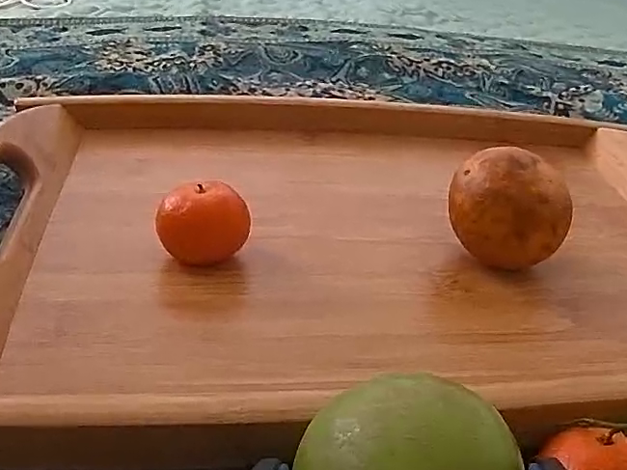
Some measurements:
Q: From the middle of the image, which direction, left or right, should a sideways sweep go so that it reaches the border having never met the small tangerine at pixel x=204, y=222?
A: Right
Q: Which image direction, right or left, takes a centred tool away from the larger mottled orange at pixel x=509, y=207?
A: Left
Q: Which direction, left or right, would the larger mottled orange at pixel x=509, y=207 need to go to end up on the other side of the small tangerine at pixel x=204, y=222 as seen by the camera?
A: Left
